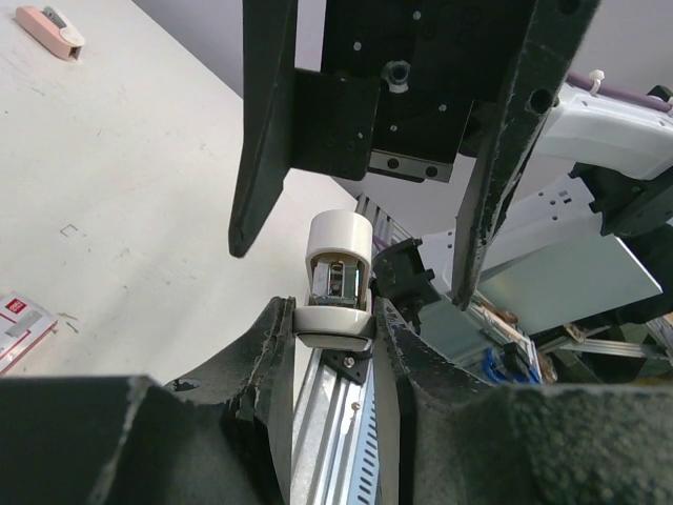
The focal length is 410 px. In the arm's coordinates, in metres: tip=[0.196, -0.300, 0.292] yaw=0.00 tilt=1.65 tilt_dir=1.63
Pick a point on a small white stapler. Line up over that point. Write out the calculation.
Small white stapler: at (333, 317)
Going straight down, the gripper lands at: (337, 306)
Error right in the picture ~ -0.013 m
Error up in the picture ~ -0.018 m
Picture right, in the arm's axes = (cos(yaw), sin(yaw)) = (cos(0.00), sin(0.00)) = (1.000, 0.000)
Picture up, in the arm's axes = (-sin(yaw), cos(yaw)) = (0.000, 1.000)
Move = error right * picture right + error up * picture up = -0.013 * (1.000, 0.000) + (-0.018) * (0.000, 1.000) = (-0.013, -0.018) m
Target = tip + move = (0.196, -0.300) + (-0.013, -0.018) = (0.183, -0.318) m
Length of the move = sqrt((-0.013)**2 + (-0.018)**2) = 0.022 m
Lined up before moving (within 0.02 m)? 0.022 >= 0.02, so no
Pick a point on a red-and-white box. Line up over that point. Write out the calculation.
Red-and-white box: at (16, 327)
Going straight down, the gripper lands at: (337, 306)
Error right in the picture ~ -0.104 m
Error up in the picture ~ 0.083 m, ignoring height (the point only appears below the landing spot because of the viewpoint)
Picture right, in the arm's axes = (cos(yaw), sin(yaw)) = (cos(0.00), sin(0.00)) = (1.000, 0.000)
Picture up, in the arm's axes = (-sin(yaw), cos(yaw)) = (0.000, 1.000)
Move = error right * picture right + error up * picture up = -0.104 * (1.000, 0.000) + 0.083 * (0.000, 1.000) = (-0.104, 0.083) m
Target = tip + move = (0.196, -0.300) + (-0.104, 0.083) = (0.092, -0.217) m
Length of the move = sqrt((-0.104)**2 + 0.083**2) = 0.133 m
Lined up before moving (within 0.02 m)? 0.133 >= 0.02, so no
